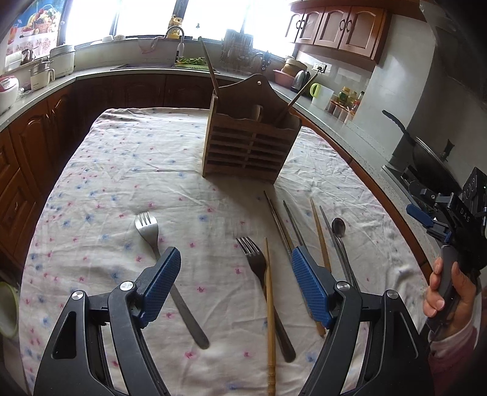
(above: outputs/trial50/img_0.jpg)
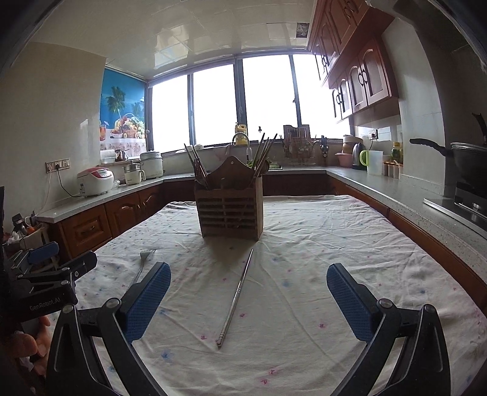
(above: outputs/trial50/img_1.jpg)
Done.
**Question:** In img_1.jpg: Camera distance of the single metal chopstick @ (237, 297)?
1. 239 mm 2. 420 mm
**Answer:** 1

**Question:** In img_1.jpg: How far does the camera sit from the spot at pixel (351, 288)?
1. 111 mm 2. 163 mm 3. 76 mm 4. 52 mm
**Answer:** 3

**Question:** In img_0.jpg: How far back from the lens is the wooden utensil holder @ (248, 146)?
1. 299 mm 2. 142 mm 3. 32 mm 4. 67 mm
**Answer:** 1

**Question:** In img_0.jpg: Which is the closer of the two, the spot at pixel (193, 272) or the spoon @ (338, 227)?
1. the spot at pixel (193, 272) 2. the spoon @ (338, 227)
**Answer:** 1

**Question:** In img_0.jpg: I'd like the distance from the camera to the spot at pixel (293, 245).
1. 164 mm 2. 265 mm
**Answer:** 2

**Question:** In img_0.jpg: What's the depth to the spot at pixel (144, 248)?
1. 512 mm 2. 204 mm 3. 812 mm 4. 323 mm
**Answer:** 2

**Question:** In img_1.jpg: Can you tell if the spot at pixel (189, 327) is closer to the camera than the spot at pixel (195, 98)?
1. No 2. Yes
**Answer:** 2

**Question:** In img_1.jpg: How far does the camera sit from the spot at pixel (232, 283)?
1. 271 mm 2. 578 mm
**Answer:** 1

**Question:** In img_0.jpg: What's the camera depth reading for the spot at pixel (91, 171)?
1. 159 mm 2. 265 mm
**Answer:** 2

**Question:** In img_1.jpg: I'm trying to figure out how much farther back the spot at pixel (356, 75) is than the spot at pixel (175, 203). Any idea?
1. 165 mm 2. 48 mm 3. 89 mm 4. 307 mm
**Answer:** 1

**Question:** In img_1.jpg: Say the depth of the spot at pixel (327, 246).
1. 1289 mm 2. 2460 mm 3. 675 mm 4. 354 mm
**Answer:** 4

